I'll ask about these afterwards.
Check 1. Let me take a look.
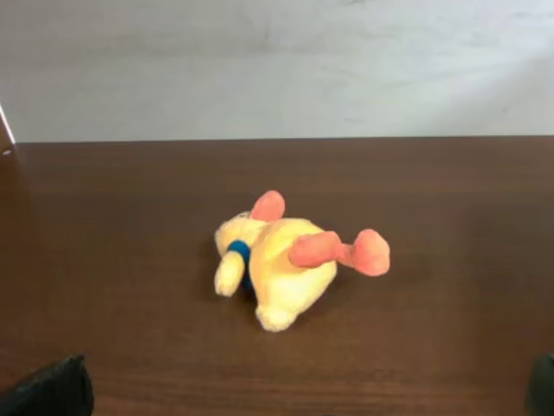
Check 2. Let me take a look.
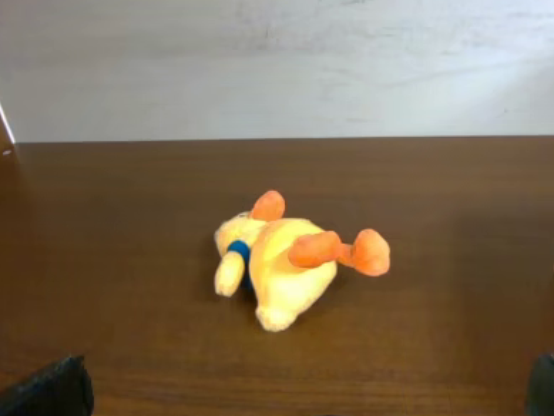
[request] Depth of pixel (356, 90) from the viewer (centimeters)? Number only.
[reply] 59.0
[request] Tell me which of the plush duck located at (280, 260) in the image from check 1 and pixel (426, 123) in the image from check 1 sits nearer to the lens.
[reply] plush duck located at (280, 260) in the image from check 1
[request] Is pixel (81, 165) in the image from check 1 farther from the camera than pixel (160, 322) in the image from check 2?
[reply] Yes.
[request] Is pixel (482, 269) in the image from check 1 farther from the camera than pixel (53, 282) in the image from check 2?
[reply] No.
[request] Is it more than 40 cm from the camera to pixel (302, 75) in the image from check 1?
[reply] Yes.
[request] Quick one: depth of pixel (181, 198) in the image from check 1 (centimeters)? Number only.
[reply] 51.9
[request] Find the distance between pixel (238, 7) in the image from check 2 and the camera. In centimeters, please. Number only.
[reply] 57.0
